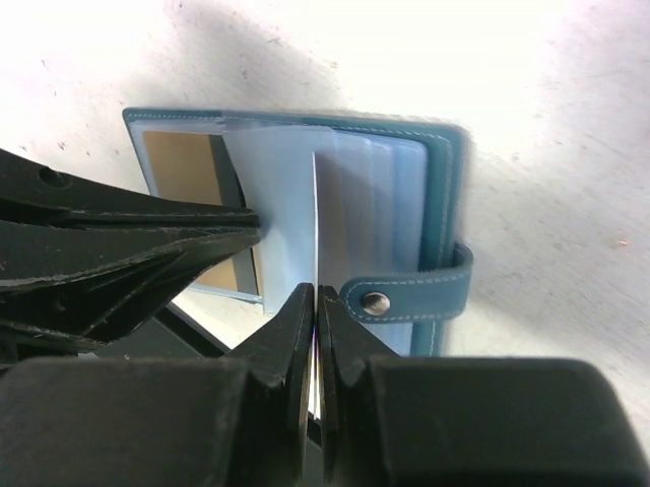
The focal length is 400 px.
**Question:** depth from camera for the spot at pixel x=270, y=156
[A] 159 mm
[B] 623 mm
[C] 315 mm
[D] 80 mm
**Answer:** [A] 159 mm

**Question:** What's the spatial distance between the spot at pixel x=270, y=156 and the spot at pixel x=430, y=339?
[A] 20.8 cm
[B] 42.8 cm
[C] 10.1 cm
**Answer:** [C] 10.1 cm

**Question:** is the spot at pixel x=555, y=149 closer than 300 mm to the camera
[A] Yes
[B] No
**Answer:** [A] Yes

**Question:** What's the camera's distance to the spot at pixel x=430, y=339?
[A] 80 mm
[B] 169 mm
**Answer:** [B] 169 mm

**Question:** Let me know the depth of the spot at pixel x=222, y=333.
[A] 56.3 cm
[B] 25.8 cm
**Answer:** [B] 25.8 cm

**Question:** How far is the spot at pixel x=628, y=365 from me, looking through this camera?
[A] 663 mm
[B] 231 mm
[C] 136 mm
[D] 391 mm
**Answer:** [C] 136 mm

